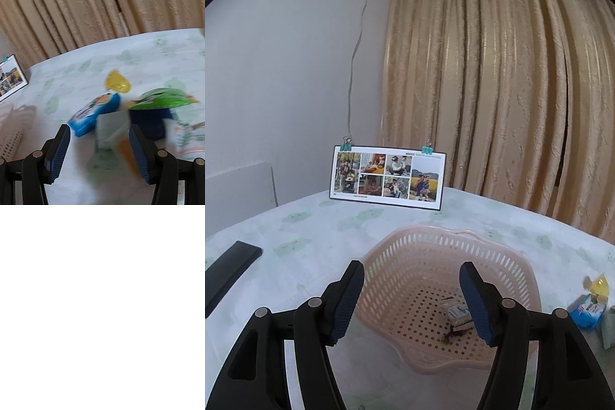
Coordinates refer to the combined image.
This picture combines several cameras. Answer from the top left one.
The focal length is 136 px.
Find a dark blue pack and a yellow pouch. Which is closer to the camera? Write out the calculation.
Dark blue pack: at (148, 121), depth ≈ 16.4 cm
Yellow pouch: at (117, 82), depth ≈ 25.1 cm
Comparison: 16.4 < 25.1
Answer: dark blue pack
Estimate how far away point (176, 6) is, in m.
0.56
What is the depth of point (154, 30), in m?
0.70
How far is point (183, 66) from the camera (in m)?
0.24
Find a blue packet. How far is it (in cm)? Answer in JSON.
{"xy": [93, 116], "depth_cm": 20.3}
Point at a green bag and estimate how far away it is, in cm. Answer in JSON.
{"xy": [162, 99], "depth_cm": 14.6}
